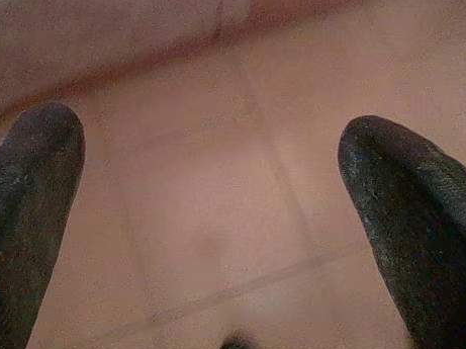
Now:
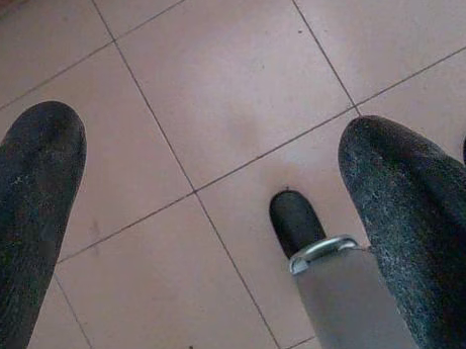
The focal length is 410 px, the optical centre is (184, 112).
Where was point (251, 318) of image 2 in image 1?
out of view
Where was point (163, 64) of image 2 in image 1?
[149, 187]
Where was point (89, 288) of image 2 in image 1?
out of view
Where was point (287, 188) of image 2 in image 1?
[246, 330]
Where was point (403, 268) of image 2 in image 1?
on the gripper
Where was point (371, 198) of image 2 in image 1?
on the gripper
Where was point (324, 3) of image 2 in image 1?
[299, 159]
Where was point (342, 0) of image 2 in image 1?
[314, 160]
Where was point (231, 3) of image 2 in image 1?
[219, 144]
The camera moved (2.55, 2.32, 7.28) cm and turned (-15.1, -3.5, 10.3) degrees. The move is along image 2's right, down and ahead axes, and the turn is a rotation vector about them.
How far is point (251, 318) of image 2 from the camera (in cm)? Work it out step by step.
In image 1: out of view, so can't triangulate
Depth ≈ 65.5 cm
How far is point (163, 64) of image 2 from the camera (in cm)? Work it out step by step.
In image 1: (149, 187)
Lens distortion: small
With the camera's turn undone = (149, 187) rotated by (15.1, 3.5, -10.3) degrees = (179, 81)
Shift in y = 81 - 64 = 17 px
Pixels from centre = 81 - 112 = -31 px
Depth = (focal length · move down - pixels from centre · move ahead) / shift = (410 · 2.32 - (-31) · 7.28) / 17 = (951.2 - (-225.68)) / 17 = 1176.88 / 17 = 69.2 cm
